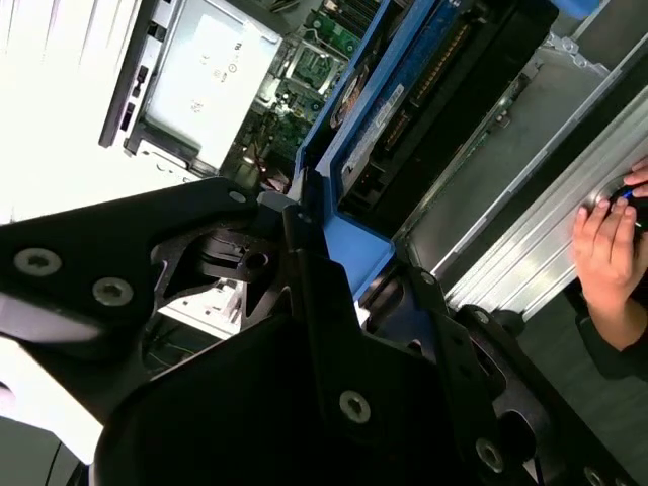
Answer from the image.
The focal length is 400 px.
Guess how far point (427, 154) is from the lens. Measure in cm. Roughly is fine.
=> Depth: 13 centimetres.
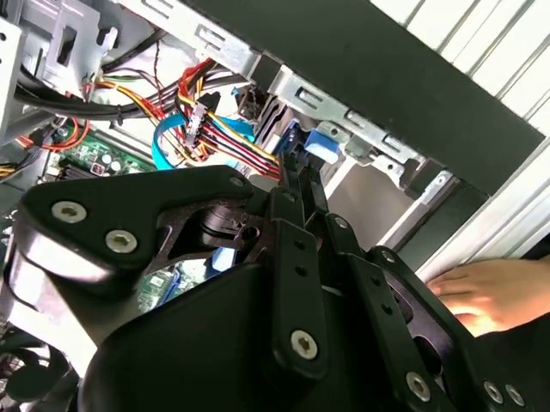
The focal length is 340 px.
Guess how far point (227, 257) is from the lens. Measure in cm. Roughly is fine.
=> Depth: 20 centimetres.
